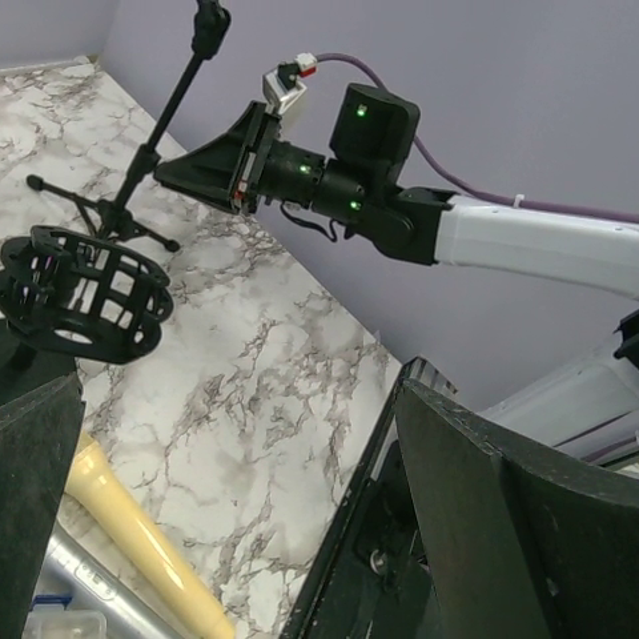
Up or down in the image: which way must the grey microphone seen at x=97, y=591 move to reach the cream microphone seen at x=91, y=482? up
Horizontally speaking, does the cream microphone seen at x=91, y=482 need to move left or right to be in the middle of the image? right
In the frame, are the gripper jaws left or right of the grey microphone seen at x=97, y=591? right
